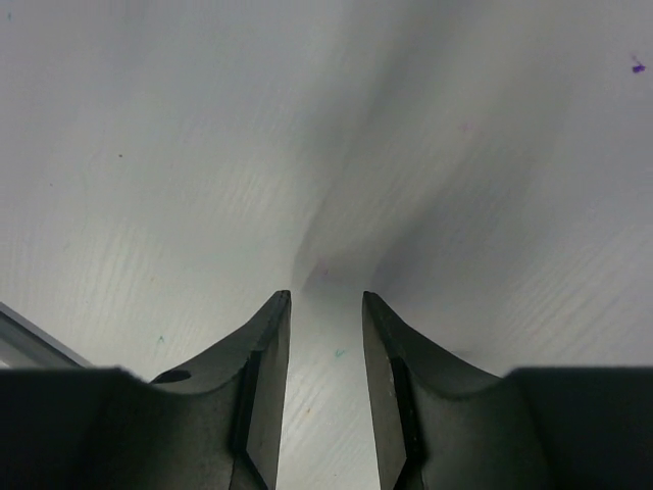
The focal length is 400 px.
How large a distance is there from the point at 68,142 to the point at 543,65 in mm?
179

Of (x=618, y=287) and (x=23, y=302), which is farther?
(x=23, y=302)

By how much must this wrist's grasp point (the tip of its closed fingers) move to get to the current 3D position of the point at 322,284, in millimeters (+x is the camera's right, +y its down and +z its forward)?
(-1, -6, 8)

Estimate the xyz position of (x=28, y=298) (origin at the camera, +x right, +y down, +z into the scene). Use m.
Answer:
(-0.162, 0.026, 0.212)

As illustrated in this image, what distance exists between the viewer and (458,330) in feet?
0.483

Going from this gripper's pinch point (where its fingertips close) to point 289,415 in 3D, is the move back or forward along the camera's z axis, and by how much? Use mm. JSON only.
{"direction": "forward", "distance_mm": 39}

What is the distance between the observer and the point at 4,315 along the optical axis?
22.6 centimetres

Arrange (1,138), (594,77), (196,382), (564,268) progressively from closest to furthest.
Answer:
1. (196,382)
2. (594,77)
3. (564,268)
4. (1,138)

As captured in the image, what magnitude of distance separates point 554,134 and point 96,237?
0.187 meters

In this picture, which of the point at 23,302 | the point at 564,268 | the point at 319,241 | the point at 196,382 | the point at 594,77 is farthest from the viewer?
the point at 23,302

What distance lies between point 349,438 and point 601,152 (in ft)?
0.495

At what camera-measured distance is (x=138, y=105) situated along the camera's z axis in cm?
15.1

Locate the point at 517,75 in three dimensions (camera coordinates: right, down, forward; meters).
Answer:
(0.054, -0.050, 0.113)

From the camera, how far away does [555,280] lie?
5.16 inches

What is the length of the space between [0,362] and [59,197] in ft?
0.435

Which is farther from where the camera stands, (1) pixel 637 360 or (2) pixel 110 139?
(2) pixel 110 139

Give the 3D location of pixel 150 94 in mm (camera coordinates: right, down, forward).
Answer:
(-67, -58, 148)

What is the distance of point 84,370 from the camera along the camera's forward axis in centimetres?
3.5

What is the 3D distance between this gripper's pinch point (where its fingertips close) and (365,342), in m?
0.022

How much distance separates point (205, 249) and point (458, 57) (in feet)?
0.385

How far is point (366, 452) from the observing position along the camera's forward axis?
0.600 feet

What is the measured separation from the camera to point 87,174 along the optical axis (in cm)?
17.0

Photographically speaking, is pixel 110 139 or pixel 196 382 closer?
pixel 196 382

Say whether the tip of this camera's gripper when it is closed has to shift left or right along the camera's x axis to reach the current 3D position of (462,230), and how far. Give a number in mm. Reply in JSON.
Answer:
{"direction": "right", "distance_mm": 46}

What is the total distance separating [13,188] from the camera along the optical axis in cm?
18.5

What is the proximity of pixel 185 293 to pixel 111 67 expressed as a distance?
95 mm

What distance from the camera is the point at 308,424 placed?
0.612ft
